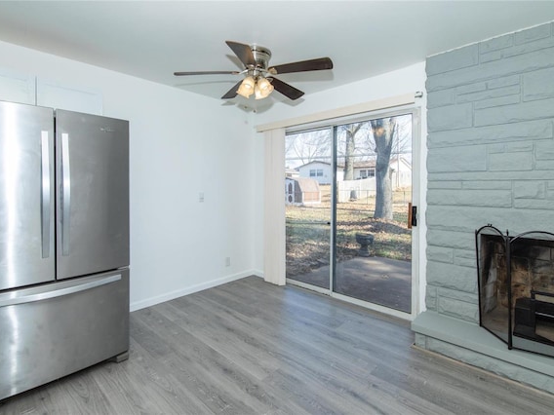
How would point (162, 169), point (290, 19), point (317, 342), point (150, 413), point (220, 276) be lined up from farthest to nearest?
point (220, 276) > point (162, 169) > point (317, 342) > point (290, 19) > point (150, 413)

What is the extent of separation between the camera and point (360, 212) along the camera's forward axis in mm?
3476

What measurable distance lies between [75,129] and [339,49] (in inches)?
86.1

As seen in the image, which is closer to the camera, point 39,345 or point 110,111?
point 39,345

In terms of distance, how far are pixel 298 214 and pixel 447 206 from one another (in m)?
1.92

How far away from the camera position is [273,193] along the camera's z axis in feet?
13.7

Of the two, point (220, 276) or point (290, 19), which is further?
point (220, 276)

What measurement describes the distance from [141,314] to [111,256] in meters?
1.24

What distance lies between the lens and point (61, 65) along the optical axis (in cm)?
271

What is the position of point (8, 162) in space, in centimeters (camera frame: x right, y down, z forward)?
(-165, -28, 177)

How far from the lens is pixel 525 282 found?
2304mm

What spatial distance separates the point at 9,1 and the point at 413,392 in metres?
3.73

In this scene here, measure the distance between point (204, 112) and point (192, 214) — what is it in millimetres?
1364

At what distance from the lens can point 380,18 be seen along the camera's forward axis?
2114 millimetres

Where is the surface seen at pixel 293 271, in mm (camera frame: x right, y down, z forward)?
(228, 918, 4198)

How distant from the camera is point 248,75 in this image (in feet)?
7.69

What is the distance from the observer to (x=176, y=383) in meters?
2.07

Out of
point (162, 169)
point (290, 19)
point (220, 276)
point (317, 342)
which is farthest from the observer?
point (220, 276)

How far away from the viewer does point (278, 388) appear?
2016 millimetres

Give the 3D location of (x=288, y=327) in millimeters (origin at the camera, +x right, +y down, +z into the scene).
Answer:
(108, 1184, 2870)

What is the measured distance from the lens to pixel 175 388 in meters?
2.02

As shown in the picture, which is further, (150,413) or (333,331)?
(333,331)

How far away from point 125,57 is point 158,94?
69 cm
